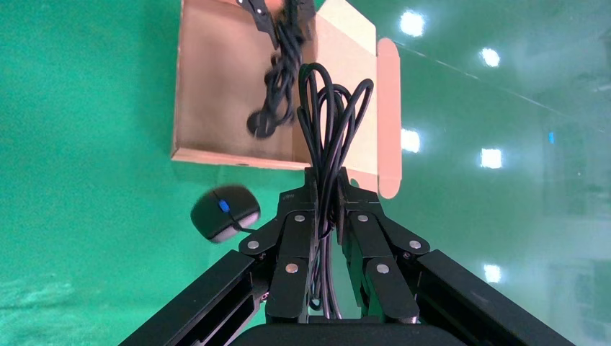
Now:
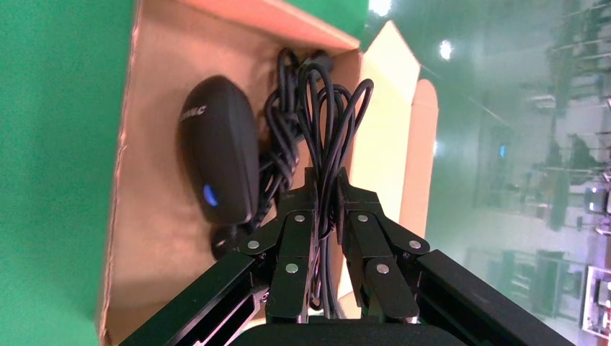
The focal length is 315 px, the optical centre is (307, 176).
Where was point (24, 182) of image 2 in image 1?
[139, 82]
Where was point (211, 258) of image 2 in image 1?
[232, 136]
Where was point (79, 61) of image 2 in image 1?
[160, 27]
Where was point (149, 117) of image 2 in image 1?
[193, 54]
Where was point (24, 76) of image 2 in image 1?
[138, 34]
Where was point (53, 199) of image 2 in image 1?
[150, 91]
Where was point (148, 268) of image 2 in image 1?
[197, 134]
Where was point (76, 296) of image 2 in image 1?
[162, 141]
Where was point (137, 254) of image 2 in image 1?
[190, 125]
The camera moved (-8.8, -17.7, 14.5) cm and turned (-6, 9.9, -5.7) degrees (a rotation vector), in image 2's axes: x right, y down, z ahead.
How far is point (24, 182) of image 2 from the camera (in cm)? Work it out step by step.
Same point in image 1: (139, 82)
Lens distortion: small
Without the rotation = (139, 82) rotated by (6, -9.9, 5.7) degrees = (66, 9)
Parallax in y = 9 - 182 = -173 px
Pixels from centre = 9 - 176 = -167 px
Depth = (focal length * move down - pixels from centre * move ahead) / parallax = (315 * (-17.7) - (-167) * 14.5) / (-173) = (-5575.5 - (-2421.5)) / (-173) = -3154 / (-173) = 18.2 cm
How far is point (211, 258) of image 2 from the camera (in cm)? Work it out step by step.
Same point in image 1: (232, 136)
Lens distortion: small
Without the rotation = (232, 136) rotated by (6, -9.9, 5.7) degrees = (176, 88)
Parallax in y = 88 - 258 = -170 px
Pixels from centre = 88 - 176 = -88 px
Depth = (focal length * move down - pixels from centre * move ahead) / parallax = (315 * (-17.7) - (-88) * 14.5) / (-170) = (-5575.5 - (-1276)) / (-170) = -4299.5 / (-170) = 25.3 cm
